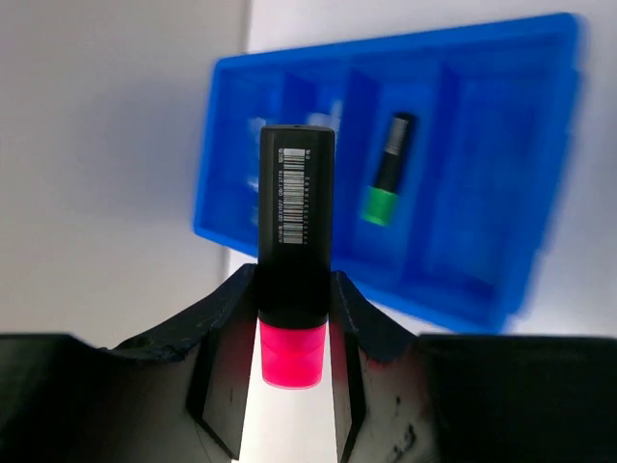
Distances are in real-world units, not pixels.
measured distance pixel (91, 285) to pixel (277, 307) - 34.9 cm
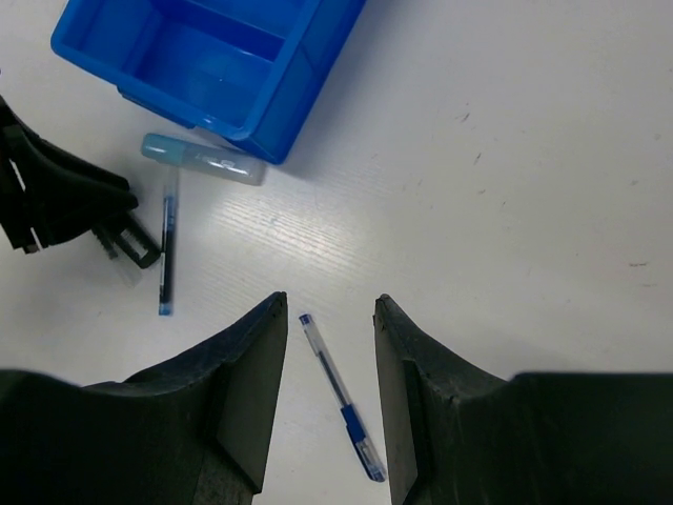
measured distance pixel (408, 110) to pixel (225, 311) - 24.3 cm
